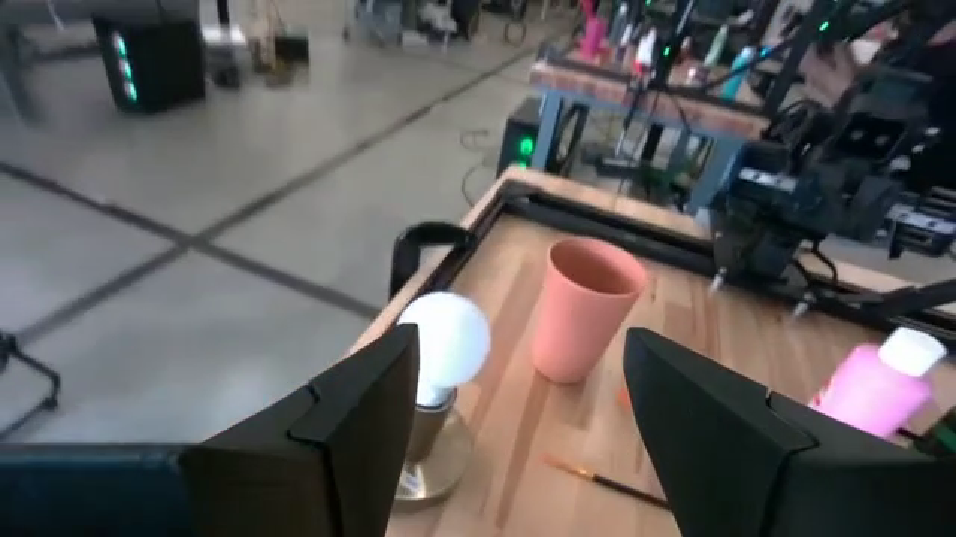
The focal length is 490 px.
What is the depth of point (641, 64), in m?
1.70
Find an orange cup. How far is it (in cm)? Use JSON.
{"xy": [587, 305], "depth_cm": 38.8}
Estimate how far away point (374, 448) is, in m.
0.07
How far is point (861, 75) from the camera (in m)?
0.46
